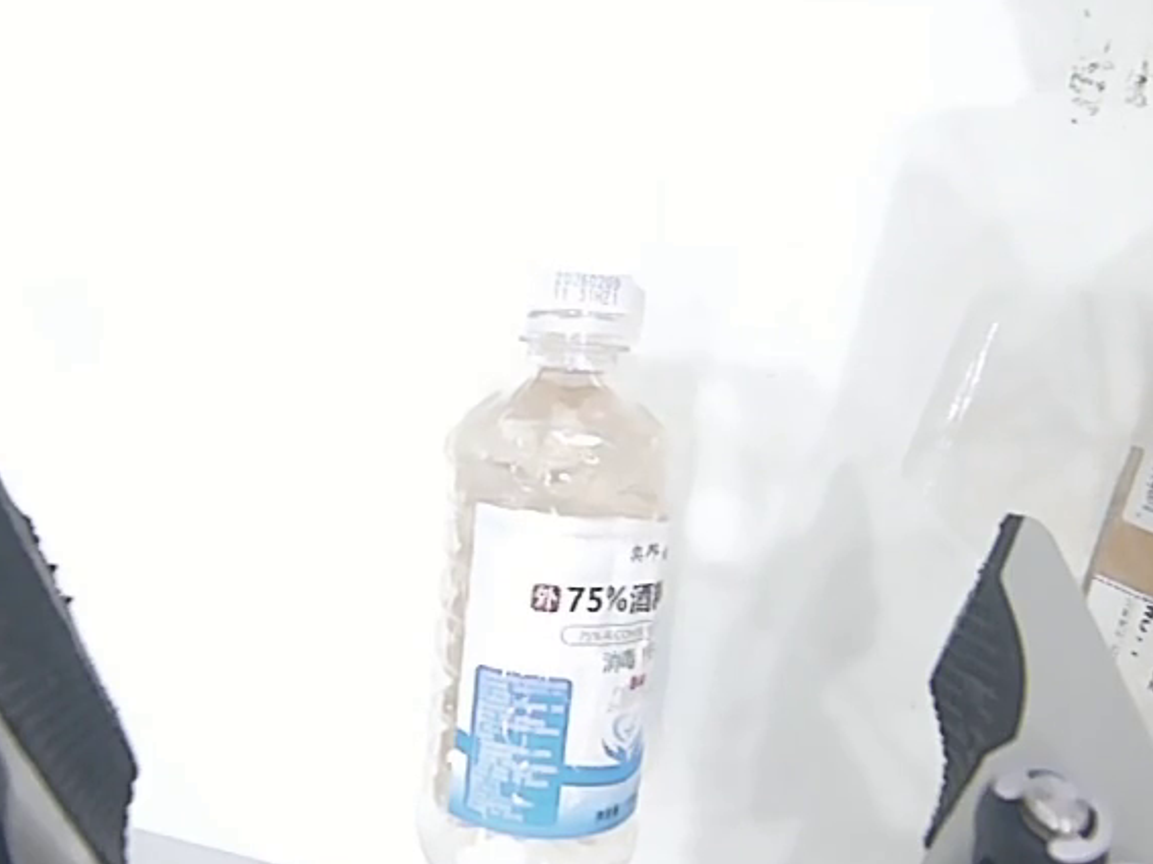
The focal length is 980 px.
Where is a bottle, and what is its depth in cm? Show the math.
Pixel: (556, 466)
Opposite edges: (447, 584), (662, 601)
Size in the image = sqrt((662 - 447)^2 + (601 - 584)^2) = 216 px
Real size ≈ 5.9 cm
Distance from the camera = focal length * real size / size in the image = 980 * 5.9 / 216 = 26.8 cm
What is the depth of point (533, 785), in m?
0.263
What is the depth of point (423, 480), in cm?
31.8
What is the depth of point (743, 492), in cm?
31.3
